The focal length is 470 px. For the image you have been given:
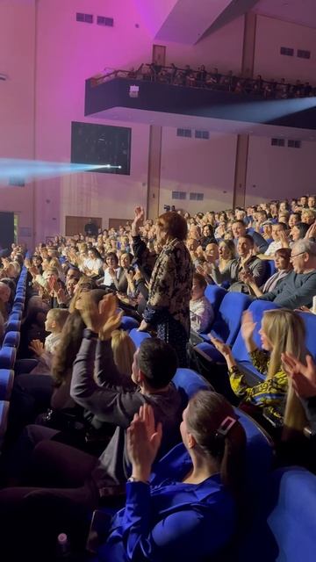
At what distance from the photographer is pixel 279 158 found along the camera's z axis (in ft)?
35.9

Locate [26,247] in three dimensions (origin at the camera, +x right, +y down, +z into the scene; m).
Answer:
(-2.81, -0.72, 10.06)

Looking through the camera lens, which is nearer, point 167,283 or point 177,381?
point 177,381

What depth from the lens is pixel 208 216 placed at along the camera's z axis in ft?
22.0

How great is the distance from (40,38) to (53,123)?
1.71 meters

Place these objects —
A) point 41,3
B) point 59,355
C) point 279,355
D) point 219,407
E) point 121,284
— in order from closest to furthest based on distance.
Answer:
1. point 219,407
2. point 279,355
3. point 59,355
4. point 121,284
5. point 41,3

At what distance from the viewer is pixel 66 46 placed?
9.72 metres

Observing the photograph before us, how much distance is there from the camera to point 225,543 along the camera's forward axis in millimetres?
727

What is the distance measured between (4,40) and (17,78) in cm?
75

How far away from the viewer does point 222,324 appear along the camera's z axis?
224cm

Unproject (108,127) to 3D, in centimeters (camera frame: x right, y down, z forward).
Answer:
(-105, -325, 995)

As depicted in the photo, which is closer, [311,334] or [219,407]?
[219,407]

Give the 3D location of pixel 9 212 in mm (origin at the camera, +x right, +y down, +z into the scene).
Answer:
(-3179, -1472, 10023)

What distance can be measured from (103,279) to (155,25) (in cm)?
761

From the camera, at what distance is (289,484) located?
0.66 meters

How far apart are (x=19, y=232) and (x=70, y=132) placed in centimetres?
239

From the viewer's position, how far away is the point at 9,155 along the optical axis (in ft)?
32.1

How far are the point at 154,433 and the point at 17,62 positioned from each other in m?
10.3

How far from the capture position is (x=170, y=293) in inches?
60.0

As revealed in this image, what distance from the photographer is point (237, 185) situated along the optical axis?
10.9 m

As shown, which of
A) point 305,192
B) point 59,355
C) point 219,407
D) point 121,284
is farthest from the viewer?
point 305,192

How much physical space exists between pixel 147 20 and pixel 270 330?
10.3 m

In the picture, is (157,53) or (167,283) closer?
(167,283)
